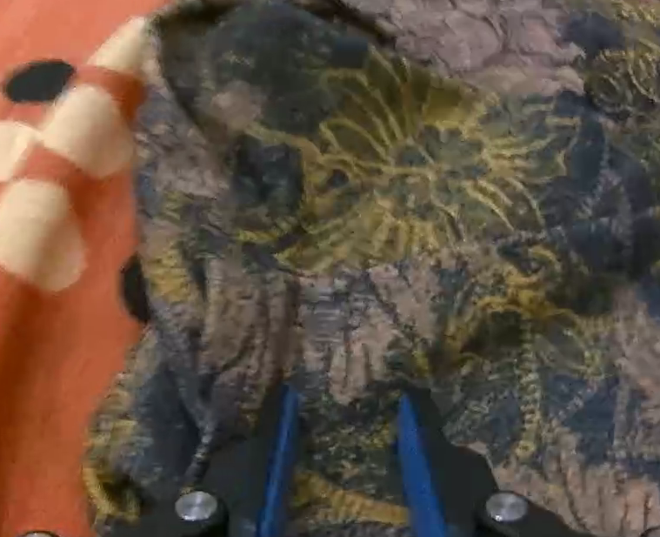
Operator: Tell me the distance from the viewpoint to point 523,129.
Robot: 157 mm
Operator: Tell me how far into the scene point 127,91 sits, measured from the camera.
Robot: 160 mm
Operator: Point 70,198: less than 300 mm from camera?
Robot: yes
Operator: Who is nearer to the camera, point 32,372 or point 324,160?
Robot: point 32,372
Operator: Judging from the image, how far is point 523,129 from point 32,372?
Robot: 157 mm
